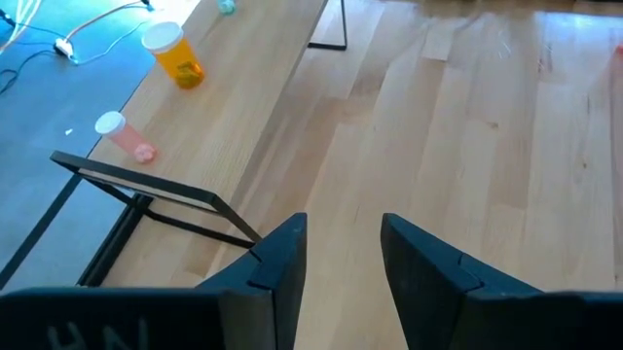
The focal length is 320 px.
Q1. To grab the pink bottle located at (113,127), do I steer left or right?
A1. Measured against the claw, the pink bottle located at (113,127) lies left.

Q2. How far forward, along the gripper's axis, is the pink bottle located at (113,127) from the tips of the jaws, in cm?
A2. In the gripper's forward direction, the gap from the tips to the pink bottle located at (113,127) measures 19.9 cm.

